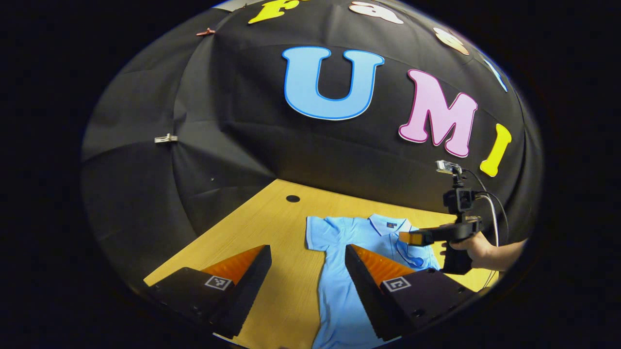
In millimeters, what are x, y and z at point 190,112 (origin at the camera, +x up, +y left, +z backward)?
(291, 478, -414)

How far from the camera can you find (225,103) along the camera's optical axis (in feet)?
1.582

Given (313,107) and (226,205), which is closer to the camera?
(313,107)

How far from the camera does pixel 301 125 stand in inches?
19.50

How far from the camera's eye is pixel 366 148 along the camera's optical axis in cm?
49.1

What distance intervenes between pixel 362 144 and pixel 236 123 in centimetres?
47.6

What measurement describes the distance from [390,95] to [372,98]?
0.204 ft

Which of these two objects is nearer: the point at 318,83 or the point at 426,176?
the point at 318,83

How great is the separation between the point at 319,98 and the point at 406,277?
1.652 ft

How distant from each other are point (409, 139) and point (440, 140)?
0.136 meters

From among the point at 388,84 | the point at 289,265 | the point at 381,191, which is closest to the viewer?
the point at 289,265

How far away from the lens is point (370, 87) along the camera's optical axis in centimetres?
37.7

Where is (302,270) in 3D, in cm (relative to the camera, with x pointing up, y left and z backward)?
(-22.2, 2.4, -27.7)

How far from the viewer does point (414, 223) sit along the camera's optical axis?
478mm

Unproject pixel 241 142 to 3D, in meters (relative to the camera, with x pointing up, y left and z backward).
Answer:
(0.162, 0.288, -0.570)

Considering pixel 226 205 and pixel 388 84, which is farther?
pixel 226 205

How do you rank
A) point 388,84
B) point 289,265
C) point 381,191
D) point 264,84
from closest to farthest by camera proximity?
point 289,265, point 388,84, point 264,84, point 381,191

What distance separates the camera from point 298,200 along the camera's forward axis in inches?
21.93

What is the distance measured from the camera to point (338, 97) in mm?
414

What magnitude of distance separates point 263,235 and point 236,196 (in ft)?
1.154

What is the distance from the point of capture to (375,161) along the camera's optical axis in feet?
1.670

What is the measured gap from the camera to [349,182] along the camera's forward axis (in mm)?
595

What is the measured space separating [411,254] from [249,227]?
1.483 feet
